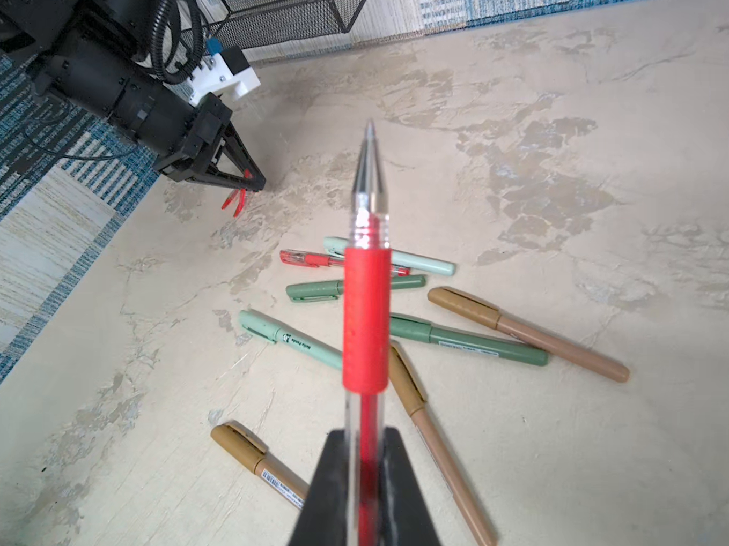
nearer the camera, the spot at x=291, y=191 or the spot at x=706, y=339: The spot at x=706, y=339.
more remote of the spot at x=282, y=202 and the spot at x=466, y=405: The spot at x=282, y=202.
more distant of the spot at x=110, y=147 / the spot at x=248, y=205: The spot at x=110, y=147.
